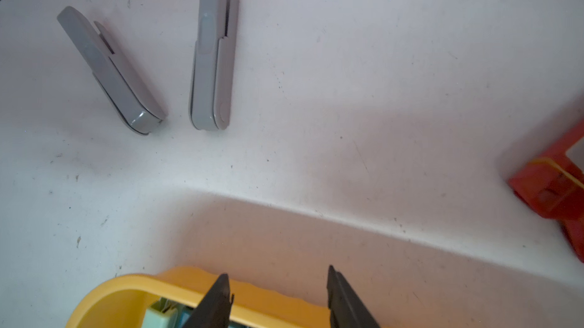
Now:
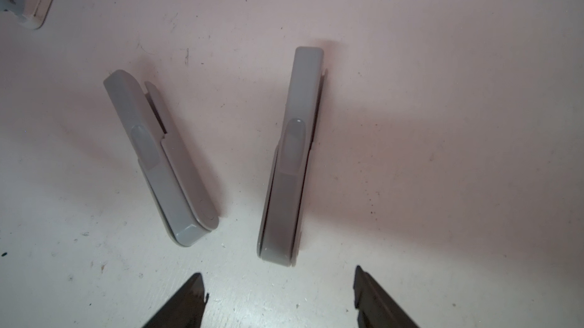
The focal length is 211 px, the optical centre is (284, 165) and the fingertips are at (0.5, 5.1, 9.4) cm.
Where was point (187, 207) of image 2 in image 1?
[136, 100]
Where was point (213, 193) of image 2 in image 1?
[158, 100]
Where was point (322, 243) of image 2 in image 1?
[245, 116]
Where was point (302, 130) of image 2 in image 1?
[211, 22]
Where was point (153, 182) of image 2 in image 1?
[106, 85]
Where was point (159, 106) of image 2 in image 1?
[108, 39]
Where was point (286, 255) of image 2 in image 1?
[210, 116]
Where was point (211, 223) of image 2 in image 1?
[158, 114]
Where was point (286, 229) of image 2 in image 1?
[206, 94]
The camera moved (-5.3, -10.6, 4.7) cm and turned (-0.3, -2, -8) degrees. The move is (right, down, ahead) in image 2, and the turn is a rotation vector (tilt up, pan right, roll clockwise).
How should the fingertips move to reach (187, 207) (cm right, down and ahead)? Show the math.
In image 1: (136, 100)
Lens distortion: small
Without the rotation = (136, 100) rotated by (0.3, 2, 8) degrees = (157, 81)
Parallax in y = 81 − 207 = -126 px
Pixels from centre = 81 − 165 = -84 px
Depth = (focal length × move down − pixels from centre × move ahead) / parallax = (211 × (-10.6) − (-84) × 4.7) / (-126) = (-2236.6 − (-394.8)) / (-126) = -1841.8 / (-126) = 14.6 cm
Right of the camera ≈ -6.7 cm
Down from the camera ≈ 2.7 cm
Offset = (right, down, depth) − fingertips = (-6.7, 2.7, 14.6) − (0.5, 5.1, 9.4) = (-7.2, -2.4, 5.2) cm
Between the fingers? no
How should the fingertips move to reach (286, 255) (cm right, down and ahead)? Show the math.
In image 1: (210, 116)
Lens distortion: small
Without the rotation = (210, 116) rotated by (0.3, 2, 8) degrees = (226, 106)
Parallax in y = 106 − 255 = -149 px
Pixels from centre = 106 − 165 = -59 px
Depth = (focal length × move down − pixels from centre × move ahead) / parallax = (211 × (-10.6) − (-59) × 4.7) / (-149) = (-2236.6 − (-277.3)) / (-149) = -1959.3 / (-149) = 13.1 cm
Right of the camera ≈ 0.1 cm
Down from the camera ≈ 5.3 cm
Offset = (right, down, depth) − fingertips = (0.1, 5.3, 13.1) − (0.5, 5.1, 9.4) = (-0.4, 0.2, 3.7) cm
Between the fingers? no
